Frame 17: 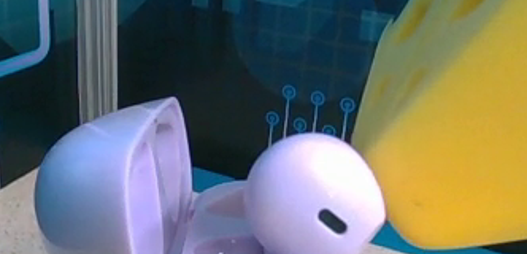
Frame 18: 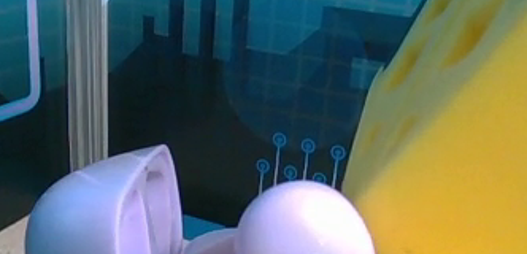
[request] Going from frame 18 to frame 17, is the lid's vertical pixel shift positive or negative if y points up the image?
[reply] Positive.
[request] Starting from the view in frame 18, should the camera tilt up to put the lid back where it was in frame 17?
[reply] No.
